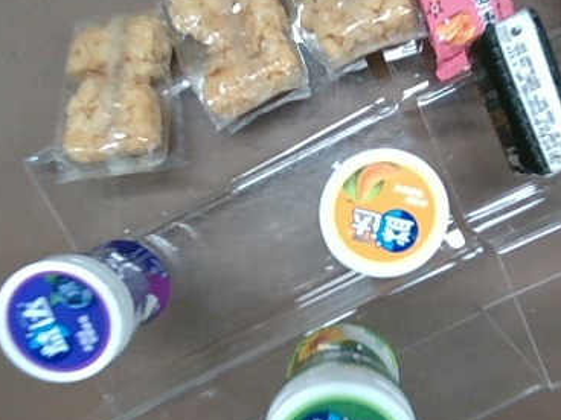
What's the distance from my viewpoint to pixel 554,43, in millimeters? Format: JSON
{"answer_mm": 390}

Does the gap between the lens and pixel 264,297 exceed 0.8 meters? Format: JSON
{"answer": false}

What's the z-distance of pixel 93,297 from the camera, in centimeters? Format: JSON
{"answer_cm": 26.1}

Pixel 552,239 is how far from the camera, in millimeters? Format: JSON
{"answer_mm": 390}

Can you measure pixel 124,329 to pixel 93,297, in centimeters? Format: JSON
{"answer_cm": 1.9}

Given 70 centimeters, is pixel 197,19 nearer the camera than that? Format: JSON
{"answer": true}

